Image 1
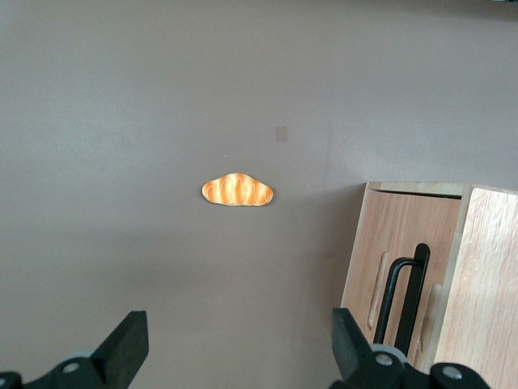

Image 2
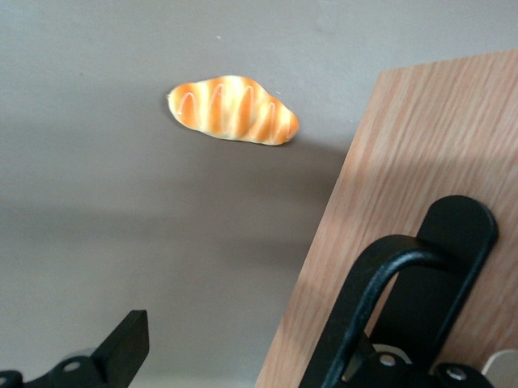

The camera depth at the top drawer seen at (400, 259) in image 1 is 37.3 cm.
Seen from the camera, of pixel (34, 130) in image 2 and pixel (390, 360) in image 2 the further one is pixel (34, 130) in image 2.
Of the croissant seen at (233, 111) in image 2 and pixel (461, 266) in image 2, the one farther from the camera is the croissant seen at (233, 111) in image 2.
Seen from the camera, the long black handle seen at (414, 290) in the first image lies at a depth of 37.3 cm.
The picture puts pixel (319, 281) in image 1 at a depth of 63.7 cm.
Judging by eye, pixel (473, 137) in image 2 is 13.3 cm from the camera.
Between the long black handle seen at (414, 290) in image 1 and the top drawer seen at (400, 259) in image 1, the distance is 4.0 cm.
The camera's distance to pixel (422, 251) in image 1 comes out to 36.8 cm.
